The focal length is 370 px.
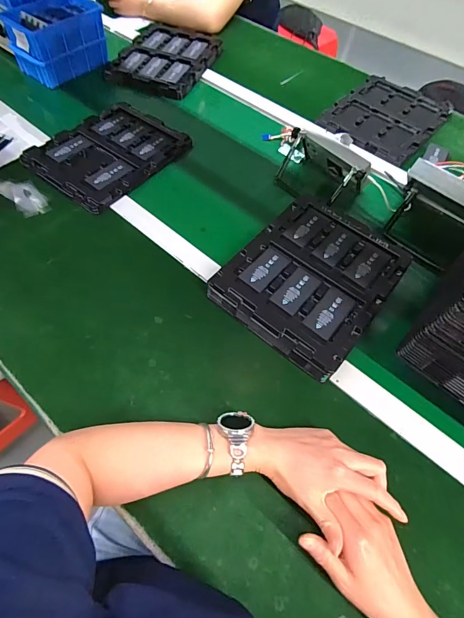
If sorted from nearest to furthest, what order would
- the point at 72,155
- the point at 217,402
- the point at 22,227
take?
the point at 217,402, the point at 22,227, the point at 72,155

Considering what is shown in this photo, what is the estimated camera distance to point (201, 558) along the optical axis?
41.2 centimetres

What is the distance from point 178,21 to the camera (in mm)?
1032

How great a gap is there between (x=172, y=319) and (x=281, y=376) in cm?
18.1

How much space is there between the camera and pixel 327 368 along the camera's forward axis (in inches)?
19.46

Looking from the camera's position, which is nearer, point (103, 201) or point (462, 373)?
point (462, 373)

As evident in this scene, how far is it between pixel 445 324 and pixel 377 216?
1.165 ft

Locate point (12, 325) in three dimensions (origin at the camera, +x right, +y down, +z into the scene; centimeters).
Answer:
(-32.0, 2.3, 51.9)

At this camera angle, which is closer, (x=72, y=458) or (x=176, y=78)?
(x=72, y=458)

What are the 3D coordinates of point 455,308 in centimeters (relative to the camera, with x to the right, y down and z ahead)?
(23.2, -0.1, 39.2)

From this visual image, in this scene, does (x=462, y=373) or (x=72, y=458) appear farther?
(x=462, y=373)

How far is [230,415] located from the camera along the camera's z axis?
1.460 feet

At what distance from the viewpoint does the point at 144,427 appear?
424mm

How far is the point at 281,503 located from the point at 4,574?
1.047ft

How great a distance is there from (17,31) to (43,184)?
0.399 meters

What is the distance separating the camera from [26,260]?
56.9cm

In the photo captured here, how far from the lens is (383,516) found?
16.22 inches

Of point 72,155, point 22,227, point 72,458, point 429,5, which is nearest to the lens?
point 429,5

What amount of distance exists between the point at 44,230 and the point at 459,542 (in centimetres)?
72.3

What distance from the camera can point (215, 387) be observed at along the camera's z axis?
1.677 ft

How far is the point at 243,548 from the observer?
0.419 m

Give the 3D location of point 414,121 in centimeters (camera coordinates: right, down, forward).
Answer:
(42.7, -44.2, 85.8)

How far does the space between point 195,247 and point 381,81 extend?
757mm
